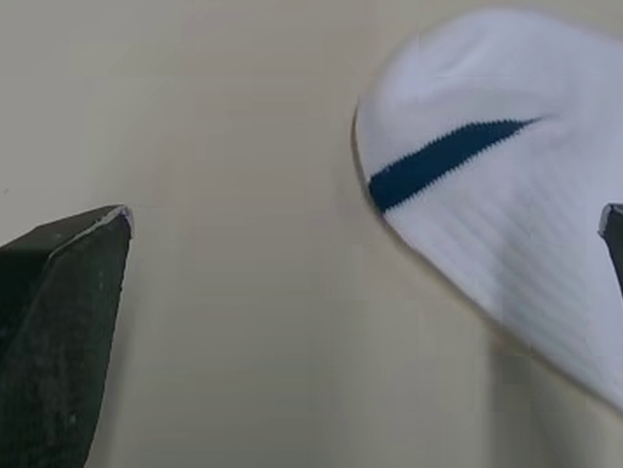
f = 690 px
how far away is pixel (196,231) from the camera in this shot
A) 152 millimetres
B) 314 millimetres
A
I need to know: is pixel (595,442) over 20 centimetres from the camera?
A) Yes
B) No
B
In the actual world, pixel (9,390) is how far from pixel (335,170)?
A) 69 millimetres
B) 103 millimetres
B
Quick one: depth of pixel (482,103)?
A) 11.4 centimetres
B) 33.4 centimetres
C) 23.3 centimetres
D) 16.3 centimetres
D
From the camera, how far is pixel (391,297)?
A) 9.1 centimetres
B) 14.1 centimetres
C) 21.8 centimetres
B
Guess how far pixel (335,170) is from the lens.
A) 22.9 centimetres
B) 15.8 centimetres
B
